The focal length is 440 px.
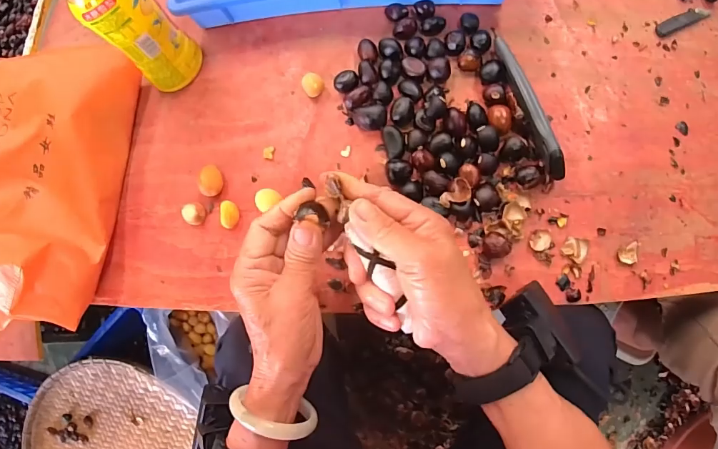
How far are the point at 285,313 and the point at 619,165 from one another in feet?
1.066

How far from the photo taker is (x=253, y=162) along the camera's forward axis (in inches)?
16.14

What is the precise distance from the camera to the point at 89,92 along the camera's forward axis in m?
0.388

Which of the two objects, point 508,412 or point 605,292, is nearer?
point 508,412

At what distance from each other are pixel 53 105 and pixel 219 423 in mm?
367

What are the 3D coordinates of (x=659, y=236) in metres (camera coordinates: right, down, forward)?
(0.282, 0.010, 0.343)

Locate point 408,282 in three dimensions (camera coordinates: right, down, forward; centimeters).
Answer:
(3.0, 3.6, 27.0)

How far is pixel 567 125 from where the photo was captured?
1.228 feet

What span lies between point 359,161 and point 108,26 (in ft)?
0.857

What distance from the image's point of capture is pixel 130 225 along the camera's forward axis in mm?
417

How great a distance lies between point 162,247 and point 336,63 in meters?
0.251

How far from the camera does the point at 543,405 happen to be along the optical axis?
272mm

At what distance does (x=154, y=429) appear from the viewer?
637 mm

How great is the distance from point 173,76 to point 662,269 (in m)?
0.521

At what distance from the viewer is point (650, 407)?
0.648m

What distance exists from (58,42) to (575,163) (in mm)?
694

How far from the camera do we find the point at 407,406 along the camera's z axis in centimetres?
70.5

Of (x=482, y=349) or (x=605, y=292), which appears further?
(x=605, y=292)

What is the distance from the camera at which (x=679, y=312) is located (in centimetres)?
42.3

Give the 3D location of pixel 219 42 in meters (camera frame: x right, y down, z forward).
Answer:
(-0.156, -0.205, 0.446)
